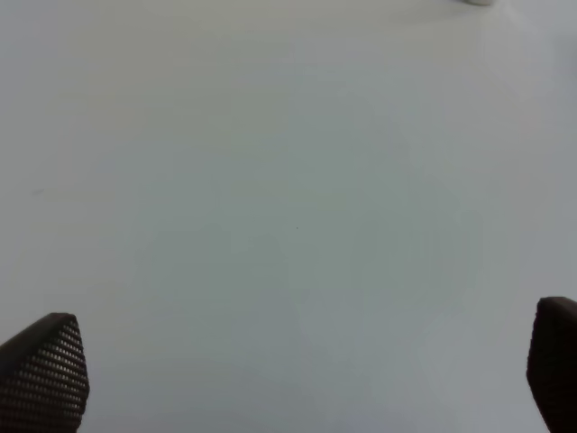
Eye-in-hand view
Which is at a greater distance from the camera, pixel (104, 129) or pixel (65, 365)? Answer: pixel (104, 129)
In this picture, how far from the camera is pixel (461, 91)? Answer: 20 inches
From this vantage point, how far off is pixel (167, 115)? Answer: 19 inches
